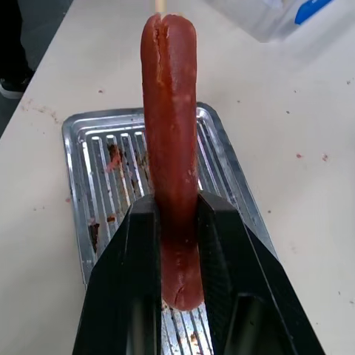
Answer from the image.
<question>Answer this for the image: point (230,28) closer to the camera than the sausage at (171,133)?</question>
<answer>no</answer>
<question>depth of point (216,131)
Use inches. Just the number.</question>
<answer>10.6</answer>
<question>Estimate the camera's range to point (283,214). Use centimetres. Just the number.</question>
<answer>26.4</answer>
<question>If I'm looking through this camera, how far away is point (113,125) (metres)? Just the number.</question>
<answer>0.250</answer>
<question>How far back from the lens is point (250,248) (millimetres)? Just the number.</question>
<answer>68</answer>
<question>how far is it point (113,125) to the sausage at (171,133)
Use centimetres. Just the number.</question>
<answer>17.6</answer>
